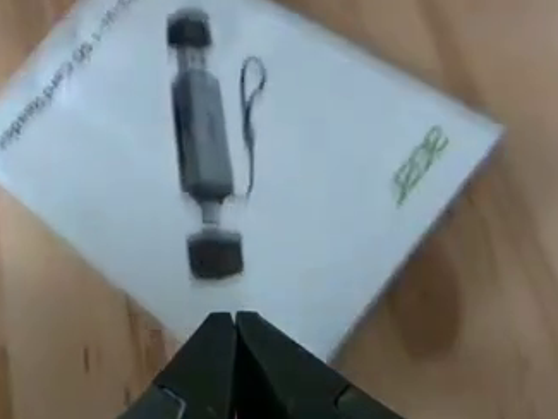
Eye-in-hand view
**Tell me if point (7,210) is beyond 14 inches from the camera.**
no

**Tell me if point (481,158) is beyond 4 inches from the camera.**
yes

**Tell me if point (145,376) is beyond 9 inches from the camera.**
no

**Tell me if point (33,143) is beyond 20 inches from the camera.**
no

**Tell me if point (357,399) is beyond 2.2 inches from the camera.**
yes

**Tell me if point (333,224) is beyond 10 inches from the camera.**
no

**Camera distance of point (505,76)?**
6.4 inches

